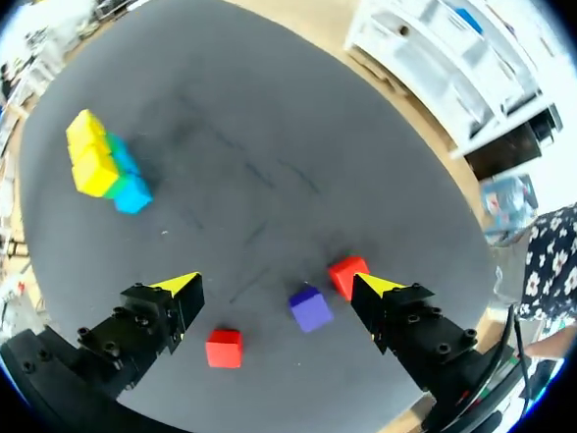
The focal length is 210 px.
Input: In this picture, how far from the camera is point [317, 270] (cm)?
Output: 20.5 cm
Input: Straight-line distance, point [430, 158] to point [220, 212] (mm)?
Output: 284 mm
